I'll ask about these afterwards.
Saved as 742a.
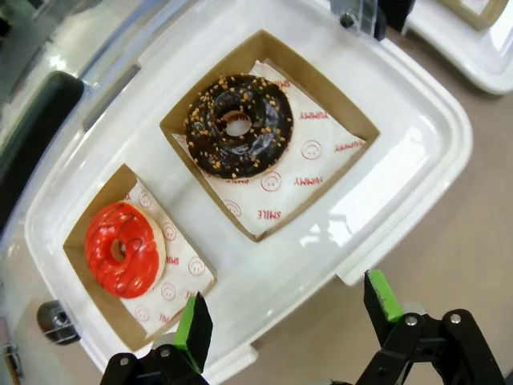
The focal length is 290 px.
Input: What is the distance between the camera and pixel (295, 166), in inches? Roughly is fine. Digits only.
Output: 10
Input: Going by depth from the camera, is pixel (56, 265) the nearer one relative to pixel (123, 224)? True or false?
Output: False.
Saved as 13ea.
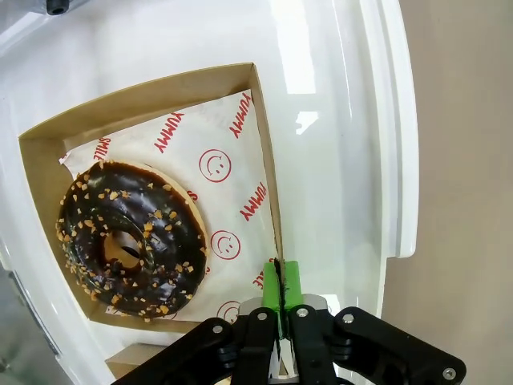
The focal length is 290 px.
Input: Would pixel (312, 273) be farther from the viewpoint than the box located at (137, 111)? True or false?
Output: True.
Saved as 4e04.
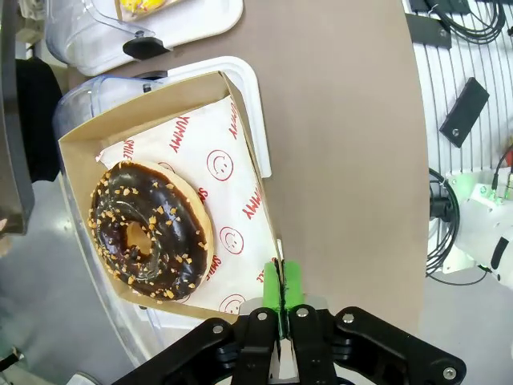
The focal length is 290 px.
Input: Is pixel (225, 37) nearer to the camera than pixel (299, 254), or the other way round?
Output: pixel (225, 37)
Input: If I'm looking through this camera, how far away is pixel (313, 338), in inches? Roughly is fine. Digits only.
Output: 3
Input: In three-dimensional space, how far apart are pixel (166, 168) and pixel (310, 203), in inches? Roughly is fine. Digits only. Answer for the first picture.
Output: 6
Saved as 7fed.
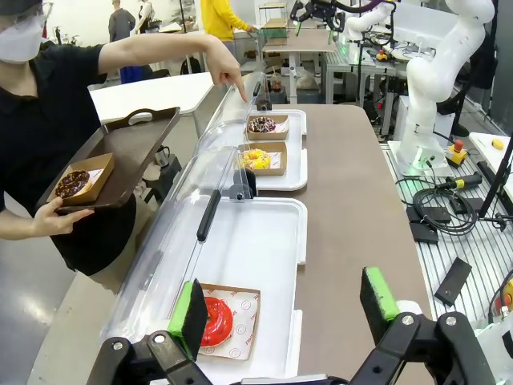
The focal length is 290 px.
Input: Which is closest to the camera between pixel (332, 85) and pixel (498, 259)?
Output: pixel (498, 259)
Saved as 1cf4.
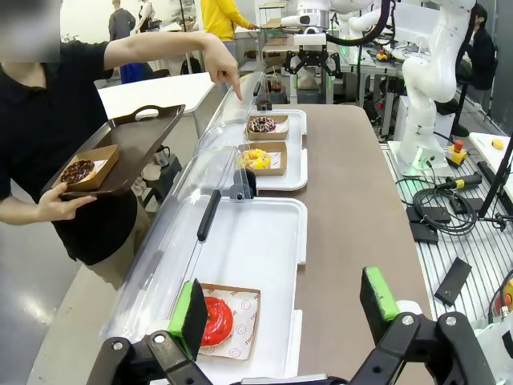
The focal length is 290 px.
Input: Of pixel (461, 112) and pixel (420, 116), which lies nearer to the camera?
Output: pixel (420, 116)
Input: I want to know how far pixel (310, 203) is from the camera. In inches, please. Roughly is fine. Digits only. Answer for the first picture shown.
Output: 10
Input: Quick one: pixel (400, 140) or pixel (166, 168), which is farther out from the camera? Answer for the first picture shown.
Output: pixel (166, 168)
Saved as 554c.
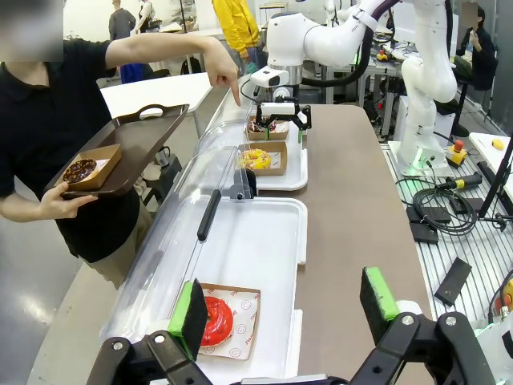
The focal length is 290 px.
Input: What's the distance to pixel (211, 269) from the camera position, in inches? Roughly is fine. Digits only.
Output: 22
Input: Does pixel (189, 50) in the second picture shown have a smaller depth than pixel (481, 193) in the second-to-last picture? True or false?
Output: True.
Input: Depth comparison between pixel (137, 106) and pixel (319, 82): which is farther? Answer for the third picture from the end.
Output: pixel (319, 82)
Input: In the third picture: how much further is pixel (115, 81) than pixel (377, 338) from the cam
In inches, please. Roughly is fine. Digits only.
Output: 8
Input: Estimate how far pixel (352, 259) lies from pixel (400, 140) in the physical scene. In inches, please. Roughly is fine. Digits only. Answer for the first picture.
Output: 4
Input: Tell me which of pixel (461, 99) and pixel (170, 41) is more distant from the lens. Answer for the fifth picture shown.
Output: pixel (461, 99)
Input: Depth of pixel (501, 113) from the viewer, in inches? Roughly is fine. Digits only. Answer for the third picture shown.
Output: 18
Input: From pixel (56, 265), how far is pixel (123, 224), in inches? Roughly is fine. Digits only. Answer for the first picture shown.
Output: 5
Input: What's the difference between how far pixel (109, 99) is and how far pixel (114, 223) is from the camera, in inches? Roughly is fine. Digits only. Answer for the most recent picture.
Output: 30
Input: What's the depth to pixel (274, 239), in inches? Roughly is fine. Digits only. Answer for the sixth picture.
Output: 24
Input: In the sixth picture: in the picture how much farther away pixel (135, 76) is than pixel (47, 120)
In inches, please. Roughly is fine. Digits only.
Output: 105
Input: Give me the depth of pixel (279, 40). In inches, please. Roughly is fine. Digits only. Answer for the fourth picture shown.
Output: 88
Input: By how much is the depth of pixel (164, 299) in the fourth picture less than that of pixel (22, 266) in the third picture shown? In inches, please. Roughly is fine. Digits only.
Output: 59
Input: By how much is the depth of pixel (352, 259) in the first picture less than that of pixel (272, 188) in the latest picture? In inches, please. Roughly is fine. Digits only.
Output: 19
